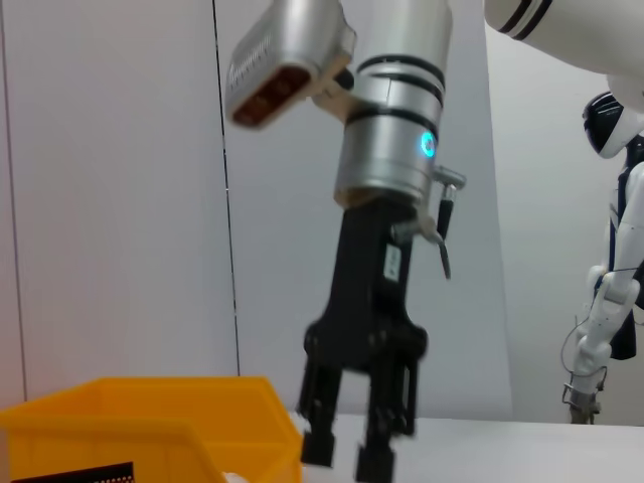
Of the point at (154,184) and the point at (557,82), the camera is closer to the point at (154,184).
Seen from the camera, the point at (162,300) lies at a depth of 79.2 cm.
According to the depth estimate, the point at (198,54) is 92.5 cm from the camera.
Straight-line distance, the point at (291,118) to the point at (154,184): 24.1 cm.
